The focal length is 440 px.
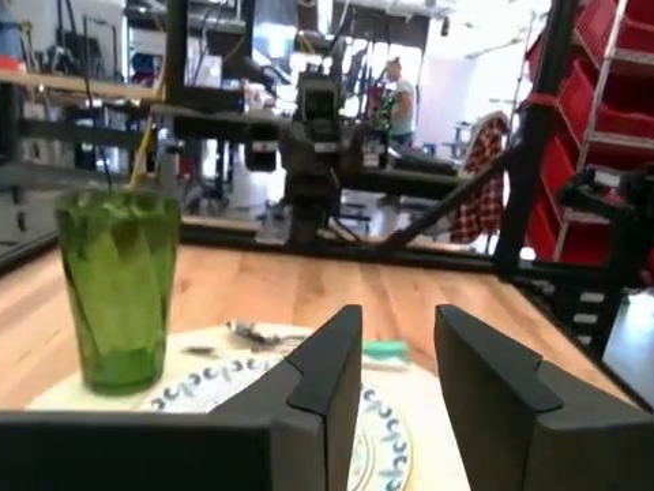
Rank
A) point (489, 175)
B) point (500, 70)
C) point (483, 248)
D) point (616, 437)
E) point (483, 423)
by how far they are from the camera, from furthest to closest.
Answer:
point (500, 70) > point (483, 248) > point (489, 175) > point (483, 423) > point (616, 437)

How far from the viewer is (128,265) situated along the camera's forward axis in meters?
0.35

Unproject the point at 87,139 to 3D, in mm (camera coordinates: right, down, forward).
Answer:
(-1649, -731, 3185)

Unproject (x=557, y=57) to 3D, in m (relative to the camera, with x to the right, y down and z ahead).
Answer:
(0.363, -0.295, 0.666)

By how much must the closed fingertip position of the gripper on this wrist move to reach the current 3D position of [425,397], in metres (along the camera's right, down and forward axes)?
(0.074, 0.121, 0.295)

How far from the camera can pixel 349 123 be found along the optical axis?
58.3cm

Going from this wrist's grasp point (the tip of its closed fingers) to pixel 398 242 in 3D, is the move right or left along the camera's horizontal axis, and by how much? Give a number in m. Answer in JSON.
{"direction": "right", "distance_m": 0.108}

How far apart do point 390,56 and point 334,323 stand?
4786mm

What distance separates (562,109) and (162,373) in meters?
2.18

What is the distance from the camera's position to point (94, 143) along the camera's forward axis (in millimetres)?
3193

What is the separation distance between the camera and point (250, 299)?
57.9 cm

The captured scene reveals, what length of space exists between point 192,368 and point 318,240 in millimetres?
387

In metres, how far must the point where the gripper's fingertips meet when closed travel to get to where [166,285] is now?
0.32

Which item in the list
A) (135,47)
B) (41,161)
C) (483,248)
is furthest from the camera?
(135,47)

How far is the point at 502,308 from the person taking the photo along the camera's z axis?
2.052ft

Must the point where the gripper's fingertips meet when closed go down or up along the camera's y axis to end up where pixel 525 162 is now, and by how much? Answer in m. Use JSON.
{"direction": "up", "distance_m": 0.155}

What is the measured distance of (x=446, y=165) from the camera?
104.6 cm

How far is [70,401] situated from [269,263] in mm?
376

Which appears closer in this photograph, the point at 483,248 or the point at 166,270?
the point at 166,270

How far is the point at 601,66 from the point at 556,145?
377 mm

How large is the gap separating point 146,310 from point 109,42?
4.32 m

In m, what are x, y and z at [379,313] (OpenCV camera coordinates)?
(0.069, 0.088, 0.573)

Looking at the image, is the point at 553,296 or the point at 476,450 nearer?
the point at 476,450

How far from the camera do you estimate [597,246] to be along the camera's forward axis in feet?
6.16

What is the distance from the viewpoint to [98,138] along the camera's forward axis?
318.2 cm

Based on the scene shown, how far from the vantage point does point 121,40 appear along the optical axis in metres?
3.94
